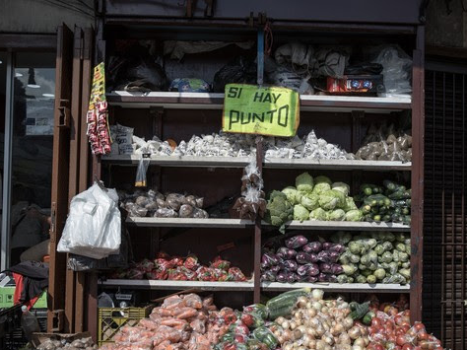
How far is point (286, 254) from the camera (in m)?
5.469
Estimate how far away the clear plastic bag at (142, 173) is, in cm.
532.4
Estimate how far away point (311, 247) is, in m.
5.465
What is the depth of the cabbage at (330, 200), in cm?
543.4
